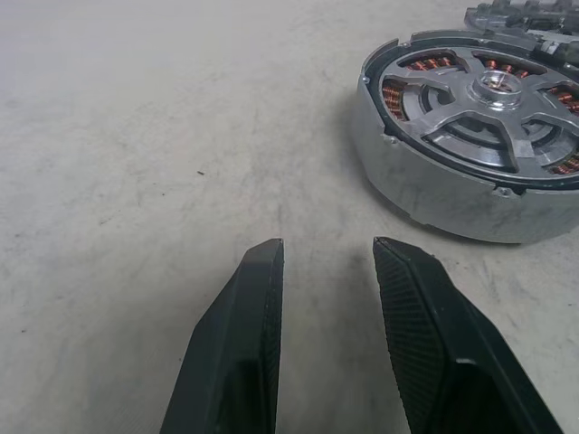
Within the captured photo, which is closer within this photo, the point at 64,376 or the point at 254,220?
the point at 64,376

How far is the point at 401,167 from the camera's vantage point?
0.093 metres

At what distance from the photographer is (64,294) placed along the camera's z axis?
0.304 feet

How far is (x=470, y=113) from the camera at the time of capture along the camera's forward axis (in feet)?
0.333

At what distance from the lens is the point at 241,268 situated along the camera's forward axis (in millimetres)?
91

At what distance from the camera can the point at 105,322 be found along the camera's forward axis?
0.087 meters

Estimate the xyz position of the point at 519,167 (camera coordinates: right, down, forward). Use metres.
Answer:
(0.058, -0.013, 0.090)

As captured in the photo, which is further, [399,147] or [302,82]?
[302,82]

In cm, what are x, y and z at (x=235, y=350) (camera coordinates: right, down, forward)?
(-0.9, 2.1, 5.8)

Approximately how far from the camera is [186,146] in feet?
0.420

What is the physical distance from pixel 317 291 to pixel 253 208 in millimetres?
38

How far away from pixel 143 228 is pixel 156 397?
0.051 metres

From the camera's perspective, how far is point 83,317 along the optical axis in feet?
0.290

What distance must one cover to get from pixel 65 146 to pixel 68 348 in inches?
3.08

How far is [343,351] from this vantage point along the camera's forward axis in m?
0.075

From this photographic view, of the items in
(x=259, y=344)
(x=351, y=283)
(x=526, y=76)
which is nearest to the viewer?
(x=259, y=344)

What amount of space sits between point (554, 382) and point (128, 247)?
4.26 inches

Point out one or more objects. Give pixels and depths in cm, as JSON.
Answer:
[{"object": "spoked rotor", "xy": [492, 114], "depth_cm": 10.1}]
